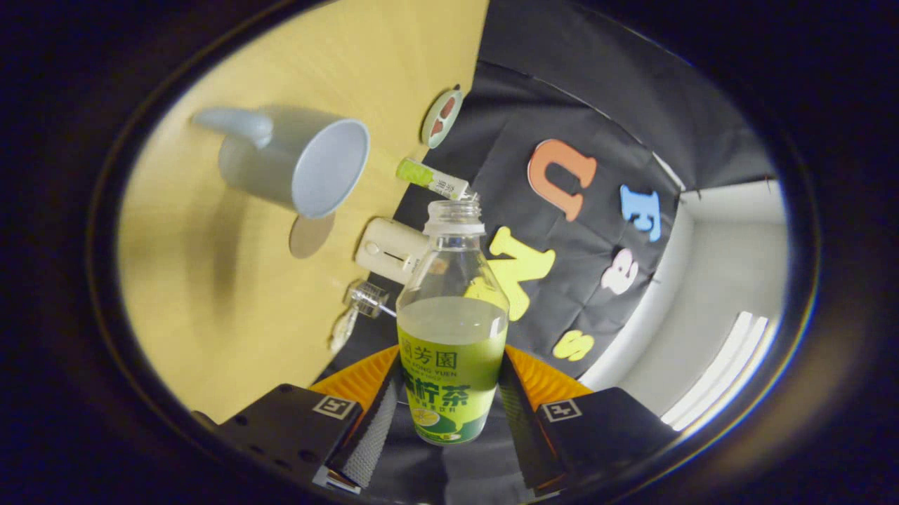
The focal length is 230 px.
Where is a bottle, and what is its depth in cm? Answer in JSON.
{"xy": [451, 302], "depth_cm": 10.0}
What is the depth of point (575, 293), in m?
0.872
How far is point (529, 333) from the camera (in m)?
0.908
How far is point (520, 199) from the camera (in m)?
0.752
